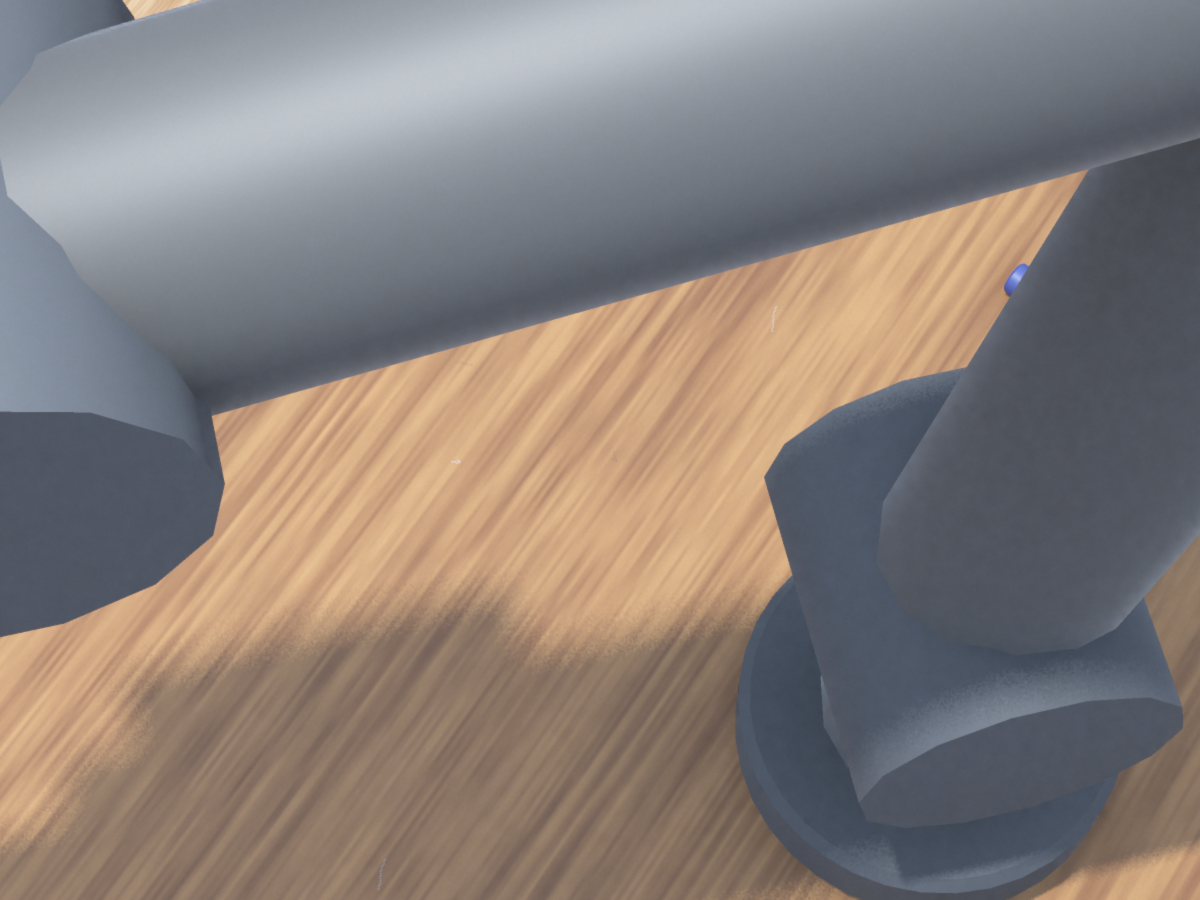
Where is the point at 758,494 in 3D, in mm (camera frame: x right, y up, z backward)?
(63, -18, -1024)

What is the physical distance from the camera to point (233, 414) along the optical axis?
3.408 ft

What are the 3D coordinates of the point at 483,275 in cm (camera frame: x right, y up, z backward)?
(-2.3, 3.5, -51.5)

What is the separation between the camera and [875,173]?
0.511m

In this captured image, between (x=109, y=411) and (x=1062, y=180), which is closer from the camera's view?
(x=109, y=411)

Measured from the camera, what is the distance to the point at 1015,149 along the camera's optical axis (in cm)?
51.2

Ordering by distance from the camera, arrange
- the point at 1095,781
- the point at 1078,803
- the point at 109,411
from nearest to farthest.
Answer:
the point at 109,411 → the point at 1095,781 → the point at 1078,803

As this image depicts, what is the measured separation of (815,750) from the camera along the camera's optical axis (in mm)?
942

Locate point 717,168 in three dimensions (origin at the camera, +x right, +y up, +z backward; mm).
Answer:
(23, 55, -504)

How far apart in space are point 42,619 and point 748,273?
54.0 centimetres

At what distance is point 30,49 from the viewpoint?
52.6 centimetres

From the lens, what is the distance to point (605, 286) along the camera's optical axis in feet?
1.726

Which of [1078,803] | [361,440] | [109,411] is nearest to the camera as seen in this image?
[109,411]

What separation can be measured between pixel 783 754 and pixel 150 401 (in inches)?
18.78

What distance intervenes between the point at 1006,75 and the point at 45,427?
19.6cm

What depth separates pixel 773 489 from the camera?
87.3 centimetres

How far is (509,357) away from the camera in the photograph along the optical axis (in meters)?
1.050

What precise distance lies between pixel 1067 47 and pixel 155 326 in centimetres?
18.6

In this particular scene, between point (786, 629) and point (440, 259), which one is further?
point (786, 629)

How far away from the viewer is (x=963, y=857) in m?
0.925

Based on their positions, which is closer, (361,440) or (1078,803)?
(1078,803)

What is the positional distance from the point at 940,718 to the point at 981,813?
0.312 feet

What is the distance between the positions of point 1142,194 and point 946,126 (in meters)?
0.134
